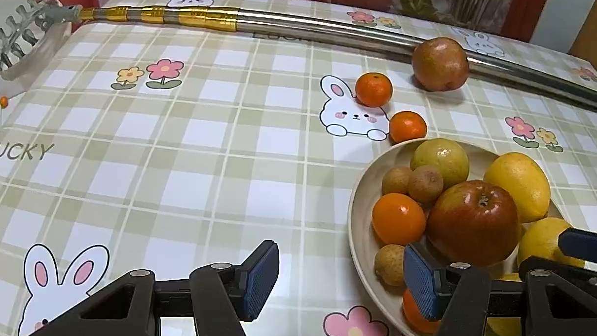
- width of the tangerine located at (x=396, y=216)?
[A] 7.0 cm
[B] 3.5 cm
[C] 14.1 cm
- B
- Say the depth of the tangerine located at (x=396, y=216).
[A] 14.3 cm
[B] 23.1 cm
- B
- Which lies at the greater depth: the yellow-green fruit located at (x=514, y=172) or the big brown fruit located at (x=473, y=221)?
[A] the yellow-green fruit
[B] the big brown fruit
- A
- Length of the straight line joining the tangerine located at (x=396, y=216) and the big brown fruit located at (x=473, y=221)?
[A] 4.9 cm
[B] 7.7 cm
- A
